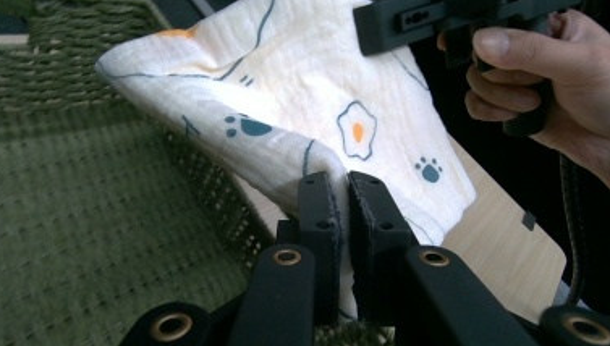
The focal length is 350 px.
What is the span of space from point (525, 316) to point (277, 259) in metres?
0.51

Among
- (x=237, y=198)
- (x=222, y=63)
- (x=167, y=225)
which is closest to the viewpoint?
(x=222, y=63)

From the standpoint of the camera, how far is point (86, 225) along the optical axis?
0.28 metres

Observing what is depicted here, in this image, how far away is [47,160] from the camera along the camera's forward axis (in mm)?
294

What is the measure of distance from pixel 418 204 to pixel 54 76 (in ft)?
1.03

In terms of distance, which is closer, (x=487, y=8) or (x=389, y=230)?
(x=389, y=230)

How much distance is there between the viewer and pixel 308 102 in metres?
0.17

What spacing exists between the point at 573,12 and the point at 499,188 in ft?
1.54

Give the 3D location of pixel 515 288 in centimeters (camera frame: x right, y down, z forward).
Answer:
(28.6, 15.7, 46.8)

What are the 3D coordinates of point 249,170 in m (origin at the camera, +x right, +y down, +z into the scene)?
(-0.018, -0.001, 0.118)

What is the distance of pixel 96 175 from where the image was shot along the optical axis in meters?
0.30

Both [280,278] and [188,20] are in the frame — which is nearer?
[280,278]

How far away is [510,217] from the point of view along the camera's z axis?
1.891 feet

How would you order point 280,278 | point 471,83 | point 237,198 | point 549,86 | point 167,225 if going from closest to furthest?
1. point 280,278
2. point 549,86
3. point 471,83
4. point 237,198
5. point 167,225

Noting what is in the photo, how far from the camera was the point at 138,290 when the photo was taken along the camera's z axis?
263 mm

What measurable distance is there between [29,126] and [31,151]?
0.03 m

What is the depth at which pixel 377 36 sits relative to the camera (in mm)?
176

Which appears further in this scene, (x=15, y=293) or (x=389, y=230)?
(x=15, y=293)

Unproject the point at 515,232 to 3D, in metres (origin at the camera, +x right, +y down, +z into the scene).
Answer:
(0.338, 0.095, 0.556)

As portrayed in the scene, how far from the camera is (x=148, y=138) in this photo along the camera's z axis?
13.74 inches

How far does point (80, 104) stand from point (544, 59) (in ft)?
1.22

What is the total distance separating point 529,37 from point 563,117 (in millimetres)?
71

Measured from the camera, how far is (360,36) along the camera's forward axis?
0.18 meters
